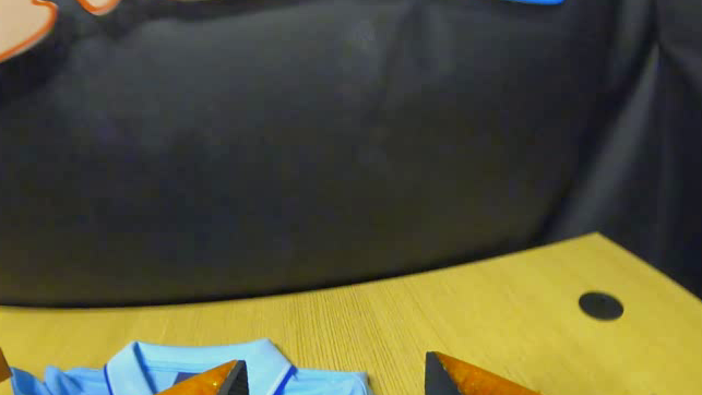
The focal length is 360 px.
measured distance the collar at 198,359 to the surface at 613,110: 62.9 centimetres
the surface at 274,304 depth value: 34.0 centimetres
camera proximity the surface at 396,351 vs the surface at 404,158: The surface at 396,351
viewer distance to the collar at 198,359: 25.2 centimetres
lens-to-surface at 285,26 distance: 24.4 centimetres
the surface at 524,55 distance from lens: 31.1 centimetres
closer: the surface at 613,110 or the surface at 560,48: The surface at 560,48
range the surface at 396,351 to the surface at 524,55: 35.8 centimetres
